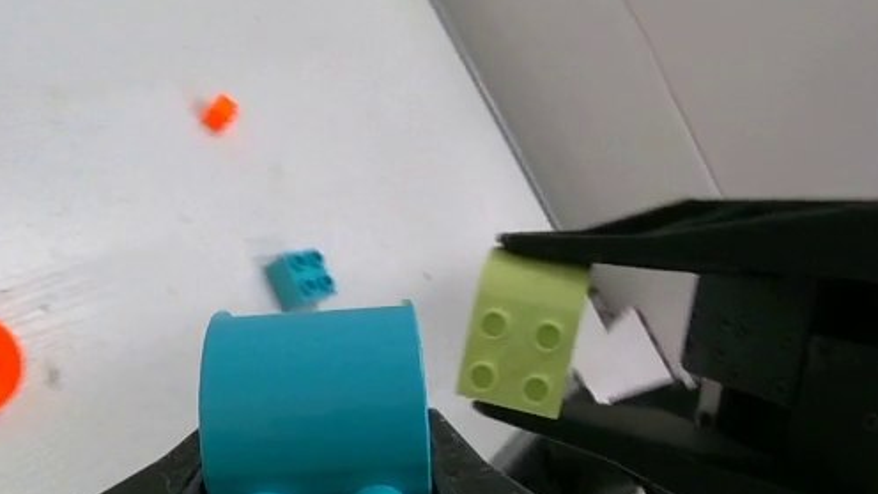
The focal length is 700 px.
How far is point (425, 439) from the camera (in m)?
0.099
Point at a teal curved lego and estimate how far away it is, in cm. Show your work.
Location: (314, 432)
Edge pixels: (206, 489), (429, 478)
Apparent size = sqrt((429 - 206)^2 + (489 - 478)^2) = 223 px
Physical size: about 3.3 cm
Distance from the camera = focal length * physical size / apparent size = 700 * 3.3 / 223 = 10.4 cm
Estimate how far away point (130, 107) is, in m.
0.400
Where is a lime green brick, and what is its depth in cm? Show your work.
Location: (531, 300)
Edge pixels: (506, 406), (539, 263)
Apparent size = sqrt((539 - 506)^2 + (406 - 263)^2) = 147 px
Physical size: about 4.3 cm
Distance from the camera = focal length * physical size / apparent size = 700 * 4.3 / 147 = 20.5 cm
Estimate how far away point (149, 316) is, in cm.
36.1
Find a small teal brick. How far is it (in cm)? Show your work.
Location: (300, 277)
Edge pixels: (273, 291), (324, 268)
Apparent size = sqrt((324 - 273)^2 + (291 - 268)^2) = 56 px
Physical size: about 3.6 cm
Distance from the camera = focal length * physical size / apparent size = 700 * 3.6 / 56 = 45.0 cm
